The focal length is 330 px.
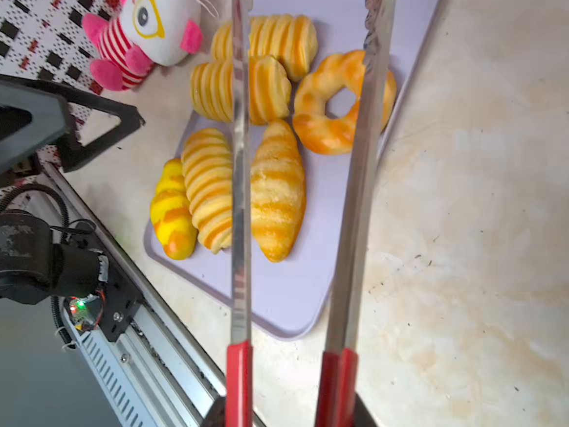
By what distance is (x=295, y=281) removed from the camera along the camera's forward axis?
0.32 meters

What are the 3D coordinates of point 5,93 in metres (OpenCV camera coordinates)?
(-0.138, -0.055, 0.166)

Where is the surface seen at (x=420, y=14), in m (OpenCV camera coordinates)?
(0.135, -0.184, 0.336)

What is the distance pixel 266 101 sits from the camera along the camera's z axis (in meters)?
0.35

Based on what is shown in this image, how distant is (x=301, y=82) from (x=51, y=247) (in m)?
0.34

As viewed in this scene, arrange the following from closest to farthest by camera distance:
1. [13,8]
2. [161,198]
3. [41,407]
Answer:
[161,198], [41,407], [13,8]

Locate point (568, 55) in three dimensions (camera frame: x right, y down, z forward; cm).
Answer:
(22.5, -11.7, 26.5)

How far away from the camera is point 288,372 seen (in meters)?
0.30

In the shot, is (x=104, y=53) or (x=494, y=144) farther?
(x=104, y=53)

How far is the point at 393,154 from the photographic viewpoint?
1.022 feet

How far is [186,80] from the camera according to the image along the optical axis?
49.7cm

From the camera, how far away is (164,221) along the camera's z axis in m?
0.38

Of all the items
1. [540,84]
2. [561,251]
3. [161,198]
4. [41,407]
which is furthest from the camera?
[41,407]

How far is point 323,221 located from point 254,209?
0.07 m

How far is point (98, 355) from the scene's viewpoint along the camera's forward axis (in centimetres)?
42.5

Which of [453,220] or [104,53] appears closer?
[453,220]

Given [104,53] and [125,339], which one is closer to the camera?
[125,339]

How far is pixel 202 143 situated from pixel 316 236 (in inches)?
6.66

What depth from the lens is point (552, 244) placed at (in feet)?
0.77

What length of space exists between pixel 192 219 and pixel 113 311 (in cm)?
17.8

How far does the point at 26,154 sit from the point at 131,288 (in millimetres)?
278

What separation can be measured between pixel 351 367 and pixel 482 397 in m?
0.22

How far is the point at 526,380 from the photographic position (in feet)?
0.72
